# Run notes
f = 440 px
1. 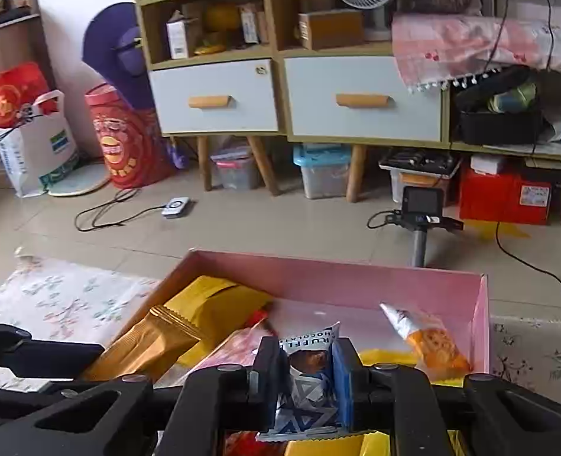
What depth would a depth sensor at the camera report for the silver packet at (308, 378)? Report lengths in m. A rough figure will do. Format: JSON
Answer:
{"estimate_m": 0.12}
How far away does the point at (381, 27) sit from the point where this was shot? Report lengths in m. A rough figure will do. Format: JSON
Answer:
{"estimate_m": 1.01}
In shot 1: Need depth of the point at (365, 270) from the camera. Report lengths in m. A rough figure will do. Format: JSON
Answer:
{"estimate_m": 0.33}
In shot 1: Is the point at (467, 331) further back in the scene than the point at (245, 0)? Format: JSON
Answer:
{"estimate": false}
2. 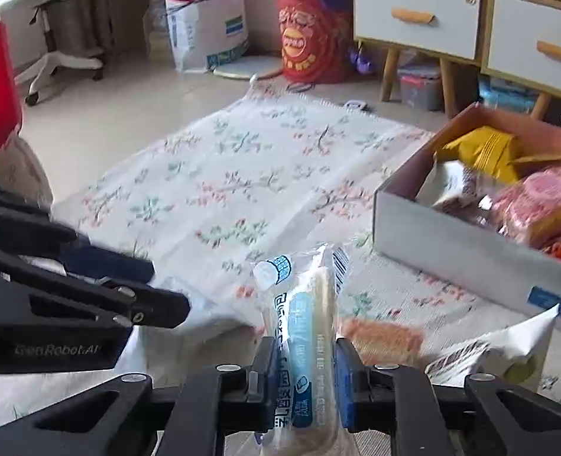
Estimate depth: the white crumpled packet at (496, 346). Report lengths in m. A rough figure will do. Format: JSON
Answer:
{"estimate_m": 0.16}
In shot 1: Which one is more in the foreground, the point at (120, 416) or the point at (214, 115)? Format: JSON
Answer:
{"estimate": "point at (120, 416)"}
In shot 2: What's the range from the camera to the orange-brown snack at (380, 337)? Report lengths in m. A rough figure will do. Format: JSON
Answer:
{"estimate_m": 0.21}
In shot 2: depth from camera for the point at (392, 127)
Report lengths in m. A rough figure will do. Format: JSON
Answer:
{"estimate_m": 0.44}
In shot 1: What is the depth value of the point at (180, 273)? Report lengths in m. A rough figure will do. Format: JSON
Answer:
{"estimate_m": 0.37}
